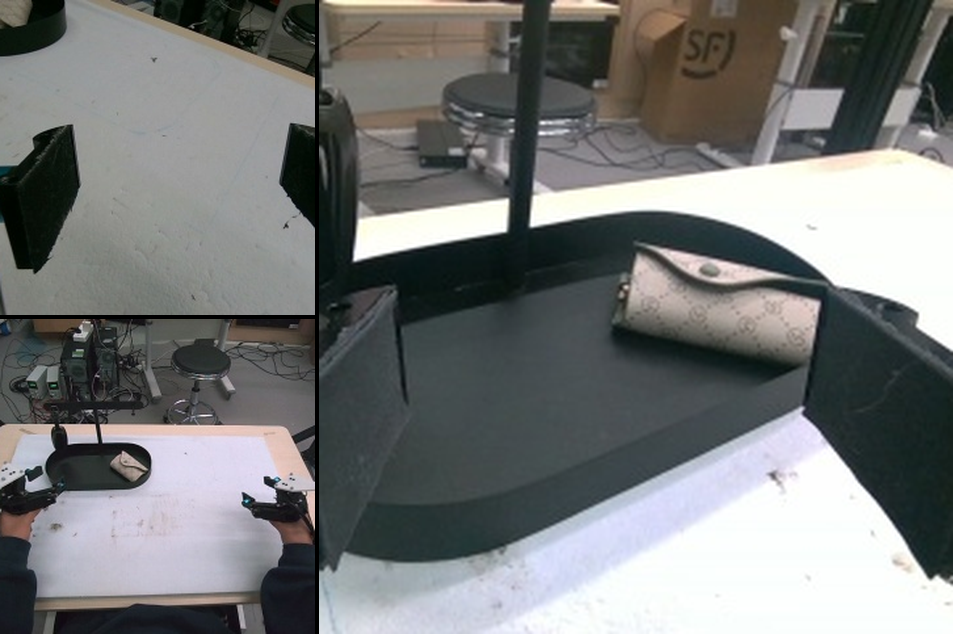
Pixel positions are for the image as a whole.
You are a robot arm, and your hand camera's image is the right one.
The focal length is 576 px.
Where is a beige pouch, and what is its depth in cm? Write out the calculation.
Position in the image: (719, 302)
Edge pixels: (709, 346), (729, 261)
Size in the image = sqrt((729 - 709)^2 + (346 - 261)^2) = 87 px
Actual size: about 4.7 cm
Depth = focal length * actual size / size in the image = 576 * 4.7 / 87 = 31.1 cm
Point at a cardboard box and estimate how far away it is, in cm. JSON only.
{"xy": [708, 59], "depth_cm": 243.9}
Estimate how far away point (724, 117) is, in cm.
260.1
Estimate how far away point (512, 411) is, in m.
0.246
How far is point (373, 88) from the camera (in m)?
1.698
